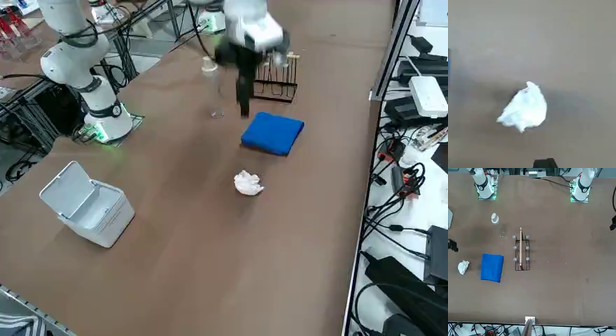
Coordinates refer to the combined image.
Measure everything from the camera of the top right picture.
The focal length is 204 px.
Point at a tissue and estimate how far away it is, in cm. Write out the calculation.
Pixel: (524, 109)
Opposite edges: (515, 126), (541, 92)
Size in pixels = sqrt((541 - 515)^2 + (126 - 92)^2) = 43 px
True size ≈ 8.6 cm
Distance = focal length * true size / size in pixels = 204 * 8.6 / 43 = 40.8 cm
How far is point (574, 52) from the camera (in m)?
0.411
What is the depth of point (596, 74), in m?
0.419
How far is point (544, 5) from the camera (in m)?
0.395
